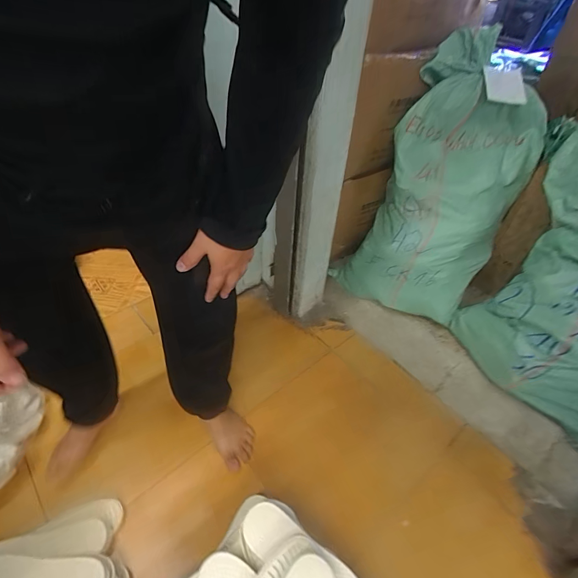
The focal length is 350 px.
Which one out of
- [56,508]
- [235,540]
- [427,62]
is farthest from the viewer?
[427,62]

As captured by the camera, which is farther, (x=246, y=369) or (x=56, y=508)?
(x=246, y=369)

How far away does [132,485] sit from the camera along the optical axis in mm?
839

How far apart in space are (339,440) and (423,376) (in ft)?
1.171

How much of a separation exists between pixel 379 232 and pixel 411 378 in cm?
45.7

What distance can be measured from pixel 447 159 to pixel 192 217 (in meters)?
0.823

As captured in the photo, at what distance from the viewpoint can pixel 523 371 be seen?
1001 millimetres

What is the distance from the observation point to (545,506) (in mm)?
814

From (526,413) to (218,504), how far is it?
0.883 meters

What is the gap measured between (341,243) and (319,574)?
3.055 ft

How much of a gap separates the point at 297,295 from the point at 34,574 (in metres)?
0.819

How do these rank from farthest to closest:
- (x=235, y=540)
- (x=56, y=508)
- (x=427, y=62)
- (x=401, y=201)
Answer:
(x=401, y=201), (x=427, y=62), (x=56, y=508), (x=235, y=540)

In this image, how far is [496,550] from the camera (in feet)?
2.400

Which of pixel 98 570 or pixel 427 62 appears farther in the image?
pixel 427 62

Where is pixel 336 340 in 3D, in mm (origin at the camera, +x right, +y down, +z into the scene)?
(147, 162, 1096)

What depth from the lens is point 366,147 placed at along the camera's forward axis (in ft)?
3.314

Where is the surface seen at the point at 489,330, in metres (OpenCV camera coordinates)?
(0.588, 0.123, 1.035)

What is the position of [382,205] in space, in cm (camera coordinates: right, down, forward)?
(30.0, -26.9, 113.4)

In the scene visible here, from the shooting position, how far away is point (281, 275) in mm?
1039

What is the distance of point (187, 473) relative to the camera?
86.7cm

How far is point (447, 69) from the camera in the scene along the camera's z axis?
34.65 inches

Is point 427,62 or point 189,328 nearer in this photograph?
point 189,328

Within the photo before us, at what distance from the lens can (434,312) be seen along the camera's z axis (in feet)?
3.458
